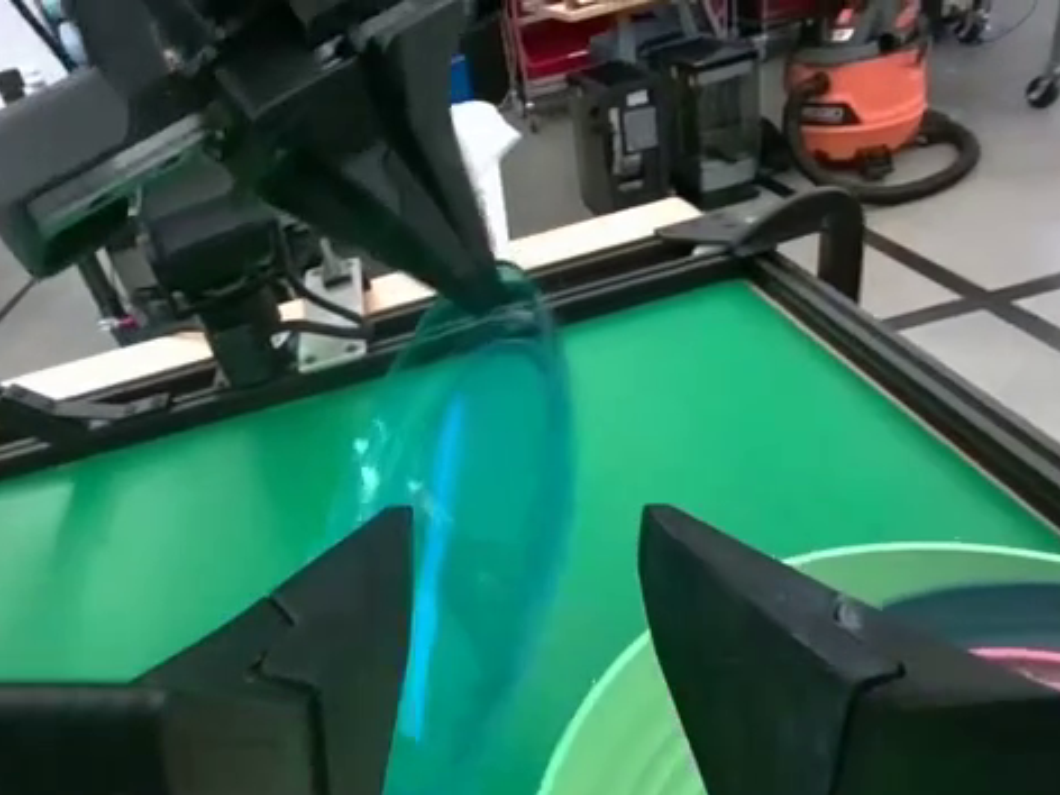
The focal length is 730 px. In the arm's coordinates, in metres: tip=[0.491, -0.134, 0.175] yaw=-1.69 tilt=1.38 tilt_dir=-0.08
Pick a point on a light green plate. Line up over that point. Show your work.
Light green plate: at (623, 766)
Where the gripper would land: below the picture
Error right in the picture ~ 0.008 m
Error up in the picture ~ 0.047 m
Picture right, in the arm's axes = (cos(yaw), sin(yaw)) = (cos(-1.69), sin(-1.69)) = (-0.119, -0.993)
Picture up, in the arm's axes = (-sin(yaw), cos(yaw)) = (0.993, -0.119)
Move = error right * picture right + error up * picture up = 0.008 * (-0.119, -0.993) + 0.047 * (0.993, -0.119) = (0.046, -0.014) m
Goal = tip + move = (0.491, -0.134) + (0.046, -0.014) = (0.537, -0.148) m
Distance to move = sqrt(0.046**2 + (-0.014)**2) = 0.048 m
Lined up already (within 0.02 m)? 0.048 >= 0.02, so no
